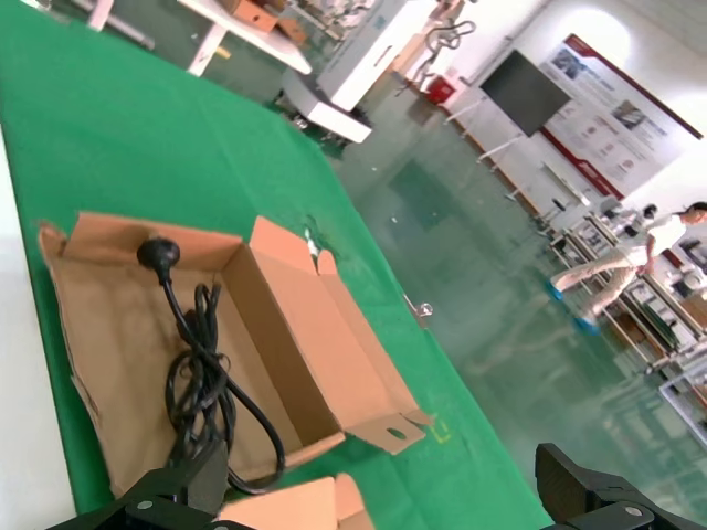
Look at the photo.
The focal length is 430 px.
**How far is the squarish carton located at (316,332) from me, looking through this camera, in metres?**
approx. 0.52 metres

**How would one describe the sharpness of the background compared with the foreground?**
Background softer and less detailed.

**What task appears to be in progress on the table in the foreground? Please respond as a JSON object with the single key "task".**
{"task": "packing or unpacking a black power cable and a cardboard box"}

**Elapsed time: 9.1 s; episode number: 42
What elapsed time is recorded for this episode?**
The recorded elapsed time is 9.1 s.

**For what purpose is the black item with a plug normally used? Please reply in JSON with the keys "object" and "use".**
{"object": "power cable", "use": "connecting an electrical device to a power supply"}

